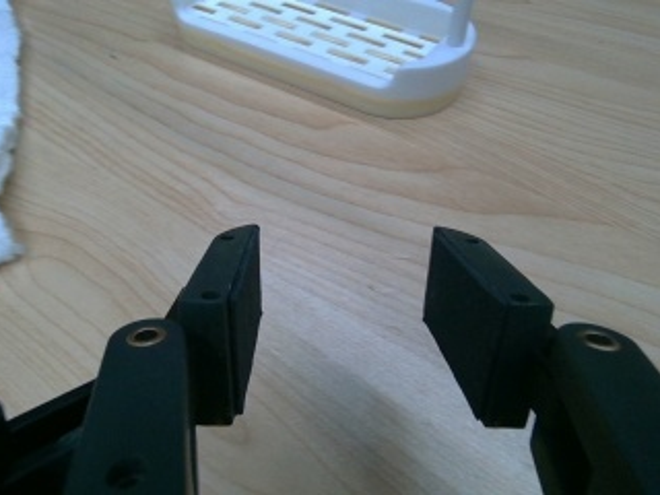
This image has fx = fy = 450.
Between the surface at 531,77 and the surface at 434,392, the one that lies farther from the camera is the surface at 531,77.
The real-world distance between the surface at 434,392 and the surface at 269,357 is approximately 5.0 cm.
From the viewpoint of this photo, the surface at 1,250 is 15.5 cm away.
